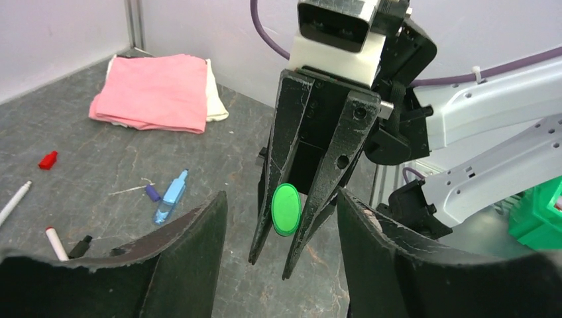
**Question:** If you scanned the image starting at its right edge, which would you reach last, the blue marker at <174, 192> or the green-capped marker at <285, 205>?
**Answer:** the blue marker

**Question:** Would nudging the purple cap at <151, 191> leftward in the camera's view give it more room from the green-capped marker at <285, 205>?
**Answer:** yes

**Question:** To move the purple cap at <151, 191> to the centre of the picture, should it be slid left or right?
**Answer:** right

